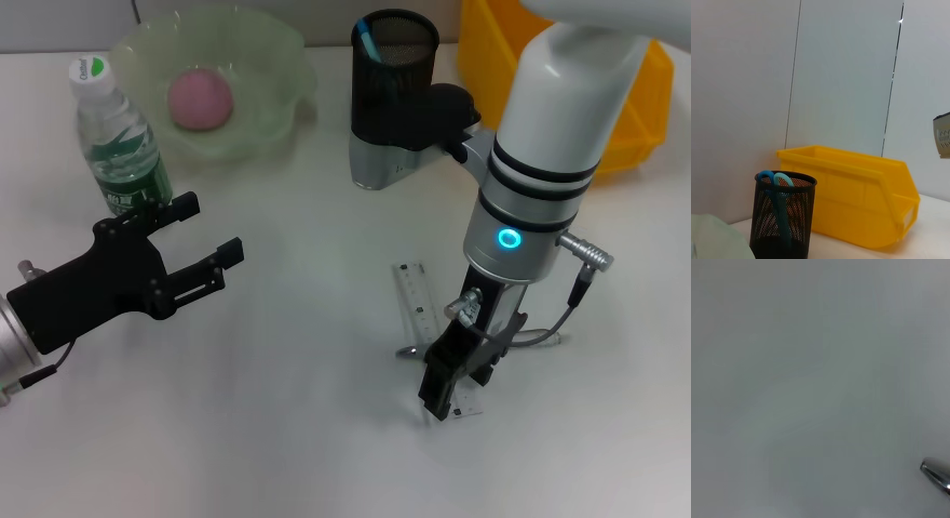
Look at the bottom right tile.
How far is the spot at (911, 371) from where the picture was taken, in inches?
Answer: That's 7.3 inches.
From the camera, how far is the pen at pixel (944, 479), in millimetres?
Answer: It's about 185 millimetres away.
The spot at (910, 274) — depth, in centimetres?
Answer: 18.2 centimetres from the camera.
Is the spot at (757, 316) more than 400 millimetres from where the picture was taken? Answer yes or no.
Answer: No
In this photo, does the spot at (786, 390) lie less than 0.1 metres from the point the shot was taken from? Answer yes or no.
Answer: No
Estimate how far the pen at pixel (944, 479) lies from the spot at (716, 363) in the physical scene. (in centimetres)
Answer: My estimate is 10.7 centimetres.
